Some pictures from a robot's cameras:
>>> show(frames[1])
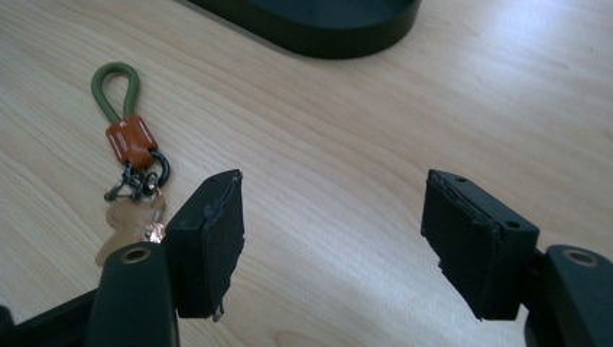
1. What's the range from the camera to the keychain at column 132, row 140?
Roughly 0.204 metres
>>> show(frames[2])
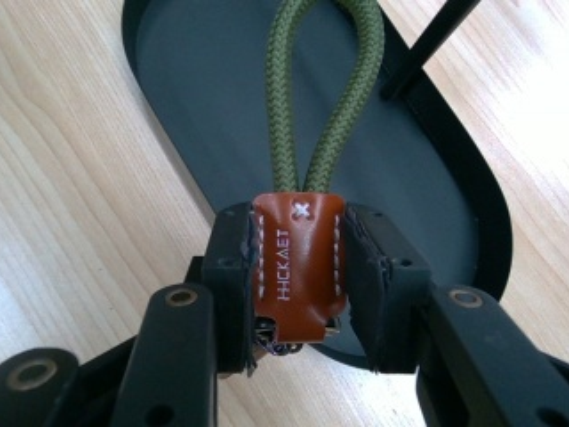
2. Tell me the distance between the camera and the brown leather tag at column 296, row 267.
Roughly 0.093 metres
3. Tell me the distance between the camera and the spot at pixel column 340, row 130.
Roughly 0.096 metres
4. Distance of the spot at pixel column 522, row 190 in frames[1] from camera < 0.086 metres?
No
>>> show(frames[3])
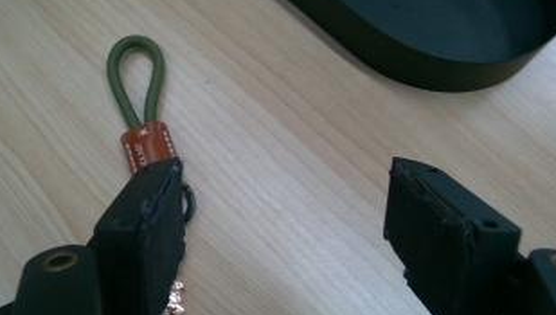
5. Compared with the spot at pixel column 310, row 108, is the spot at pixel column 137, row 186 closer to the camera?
Yes
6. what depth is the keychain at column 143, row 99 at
Roughly 0.224 metres
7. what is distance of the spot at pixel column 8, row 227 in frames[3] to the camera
Roughly 0.188 metres
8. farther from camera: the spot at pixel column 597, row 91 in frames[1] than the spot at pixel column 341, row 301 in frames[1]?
Yes
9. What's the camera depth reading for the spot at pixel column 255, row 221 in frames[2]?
Roughly 0.093 metres
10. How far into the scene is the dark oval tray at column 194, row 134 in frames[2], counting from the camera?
Roughly 0.246 metres
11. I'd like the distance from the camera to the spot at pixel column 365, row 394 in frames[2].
Roughly 0.235 metres
